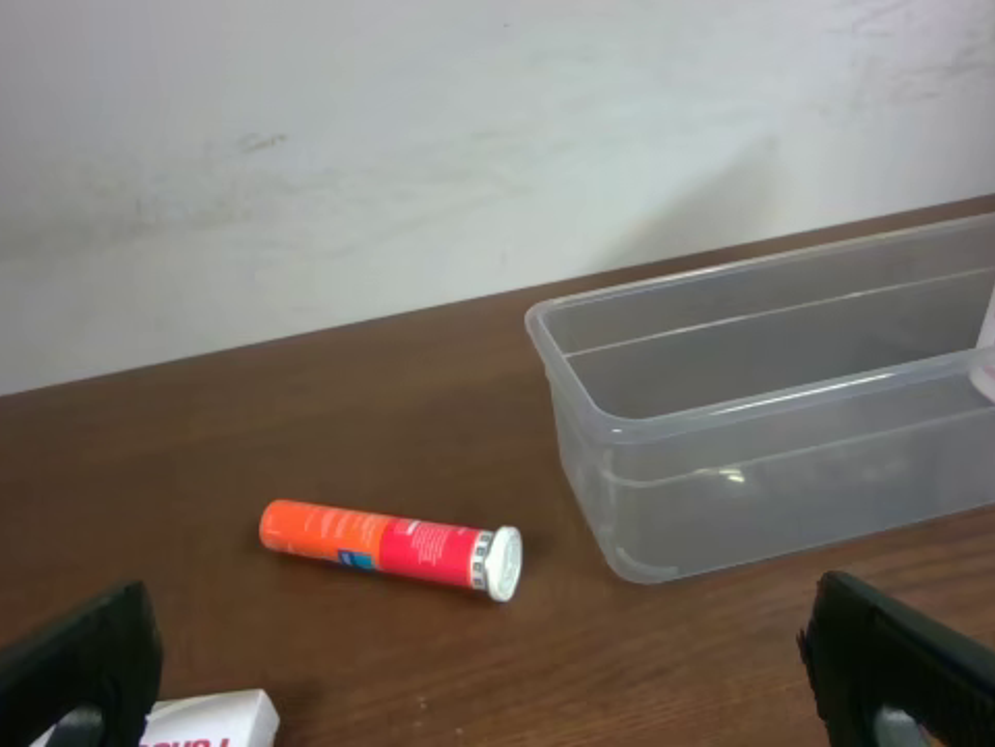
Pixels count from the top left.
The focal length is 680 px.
I want to know how far the container at (x=780, y=426) is from the camera. (in cm) Answer in JSON. -> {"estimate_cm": 26.7}
How far does the container at (x=780, y=426) sit to either side of the jaws? (in cm) Answer in JSON. Use signs: + is left. -> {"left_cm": -11.7}
